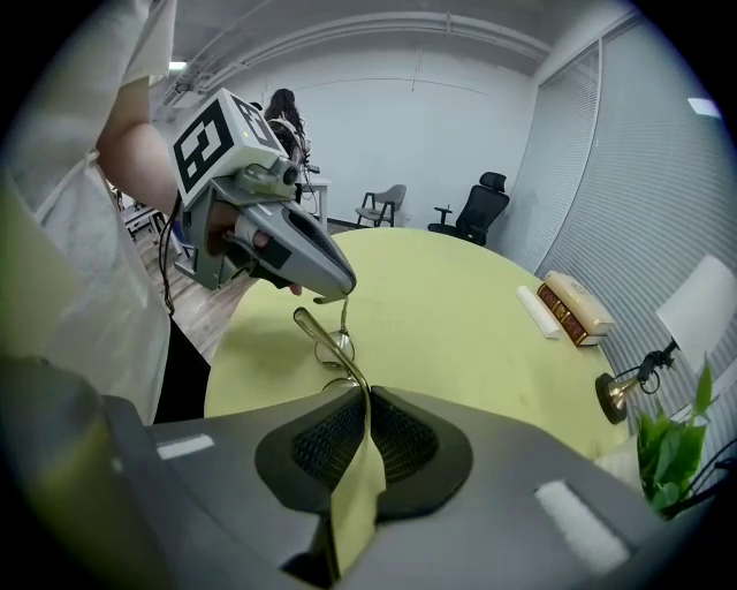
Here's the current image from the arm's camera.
**From where this photo was taken, how far away is the spot at 340,383?**
about 0.197 meters

**From where this photo was taken, how far away is the spot at 365,267?**
about 0.407 meters

**From where this photo was taken, how far away is the spot at 523,302?**
about 0.376 meters

**From where this photo was taken, how far away is the spot at 240,377?**
about 0.179 meters

**From where this photo was taken, how far away is the spot at 469,217?**
about 1.795 meters

**From where this photo was taken, how far away is the spot at 364,244?**
about 0.507 meters

**Work out how far the spot at 289,240 is from the camera's viewpoint.**
about 0.111 meters

**Please estimate how far the spot at 240,377 lies from the spot at 523,302.**
about 0.617 meters

